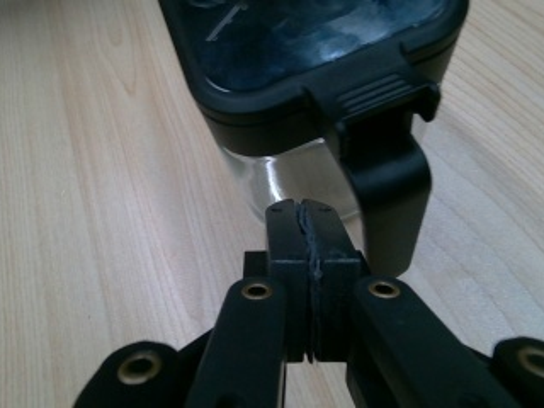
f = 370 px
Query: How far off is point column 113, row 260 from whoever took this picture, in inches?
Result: Its depth is about 6.8 in.
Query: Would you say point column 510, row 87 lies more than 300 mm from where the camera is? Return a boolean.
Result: False
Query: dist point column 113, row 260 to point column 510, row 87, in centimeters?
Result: Best guess: 20.8 cm.
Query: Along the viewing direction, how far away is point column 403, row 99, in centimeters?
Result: Somewhere near 7.7 cm.
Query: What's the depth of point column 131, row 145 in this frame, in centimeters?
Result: Approximately 20.2 cm.
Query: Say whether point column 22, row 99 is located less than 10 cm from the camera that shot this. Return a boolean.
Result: False
